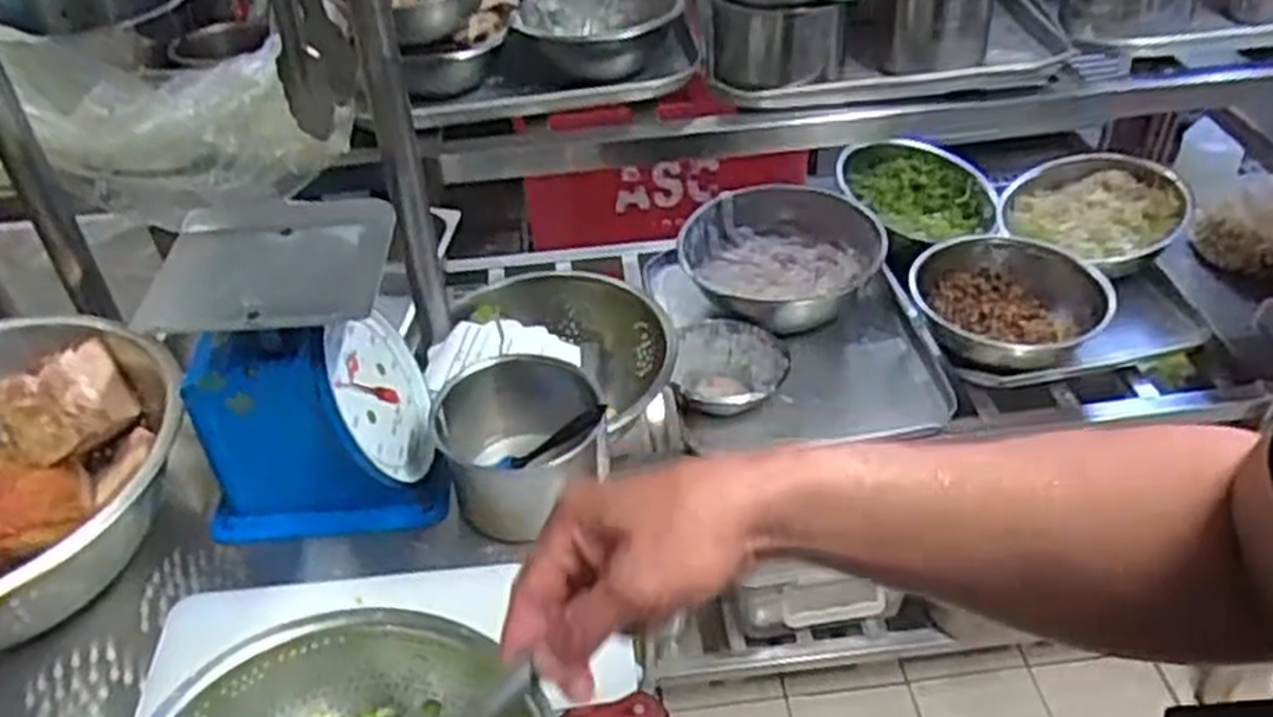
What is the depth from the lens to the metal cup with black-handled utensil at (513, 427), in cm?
81.5
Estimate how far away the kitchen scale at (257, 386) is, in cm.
80.5
